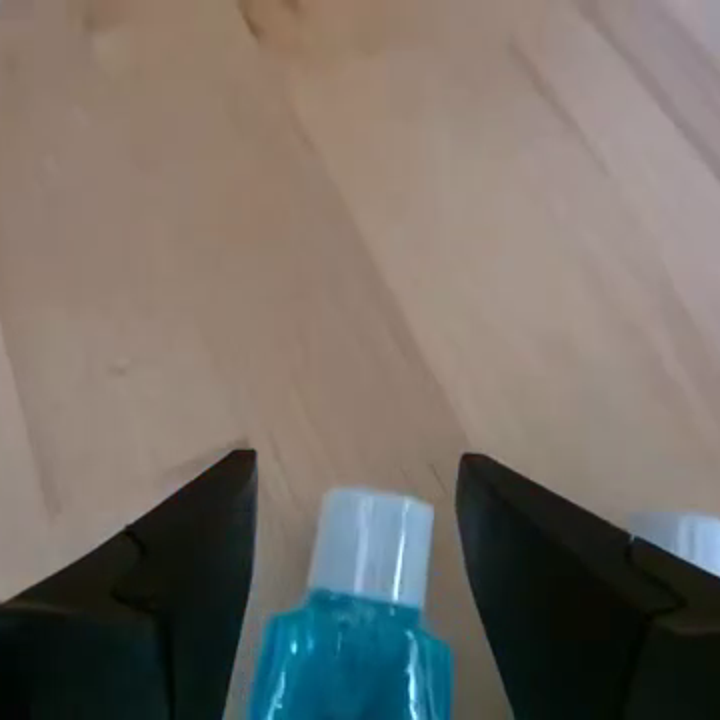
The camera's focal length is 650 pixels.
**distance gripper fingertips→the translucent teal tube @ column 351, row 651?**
1.3in.

